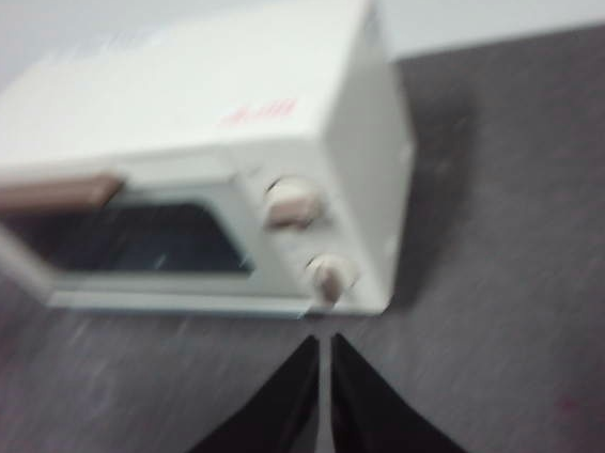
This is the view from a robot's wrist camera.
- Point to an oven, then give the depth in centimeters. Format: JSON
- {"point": [218, 182], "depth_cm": 30.6}
